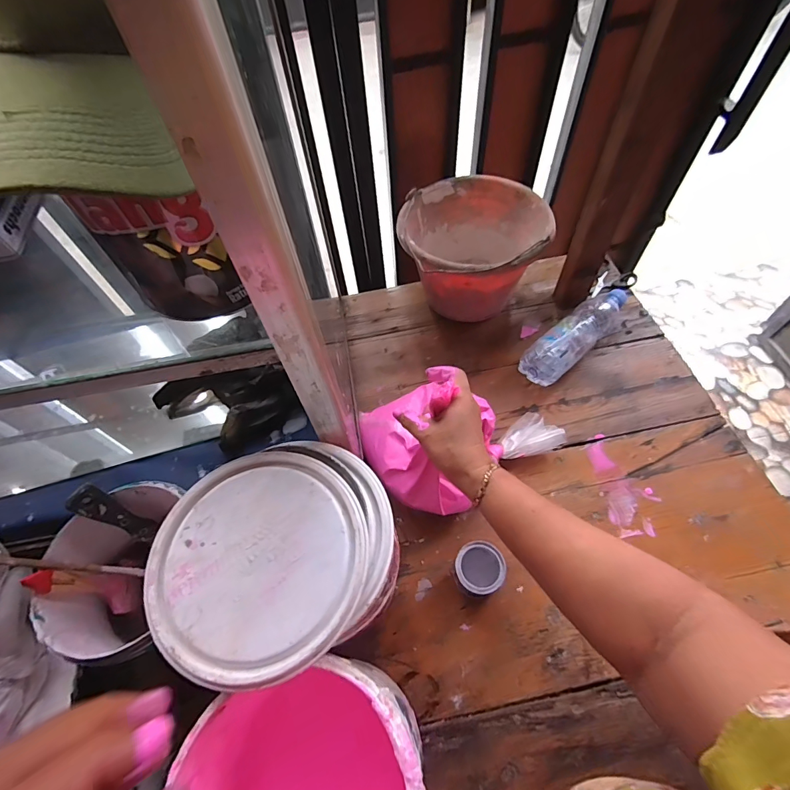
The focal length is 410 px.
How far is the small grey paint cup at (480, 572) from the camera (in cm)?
50.1
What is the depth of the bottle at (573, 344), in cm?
68.1
